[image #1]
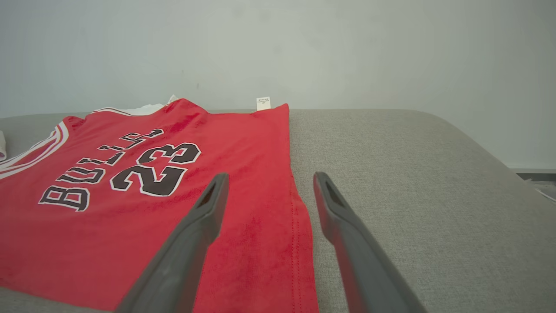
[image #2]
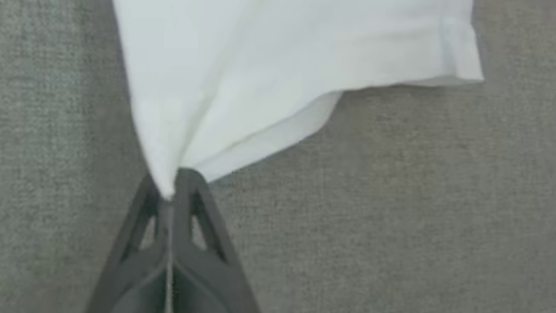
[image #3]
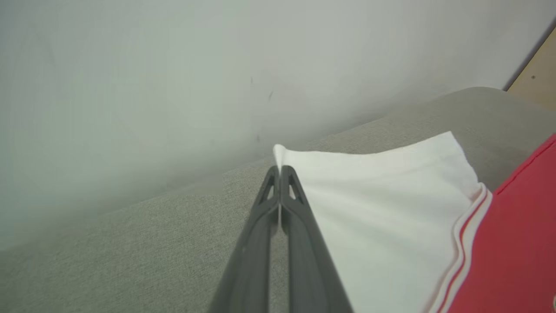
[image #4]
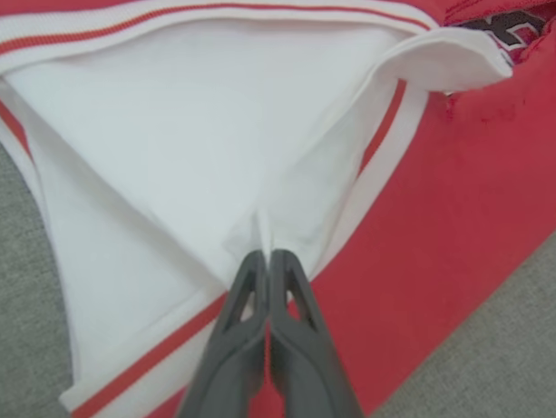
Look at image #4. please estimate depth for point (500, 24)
Measured from the camera, point (500, 24) is 23.2 cm away.

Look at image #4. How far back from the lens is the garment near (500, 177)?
Measured from the camera, the garment near (500, 177) is 18.7 cm away.

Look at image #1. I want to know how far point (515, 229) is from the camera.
Along the camera's viewing axis, point (515, 229) is 20.0 cm out.

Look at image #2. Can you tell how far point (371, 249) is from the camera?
The distance from the camera to point (371, 249) is 15.9 cm.

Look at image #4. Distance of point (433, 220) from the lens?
The z-distance from the camera to point (433, 220) is 16.4 cm.

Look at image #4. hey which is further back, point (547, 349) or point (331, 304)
In terms of distance to the camera, between point (547, 349) and point (331, 304) the larger belongs to point (547, 349).

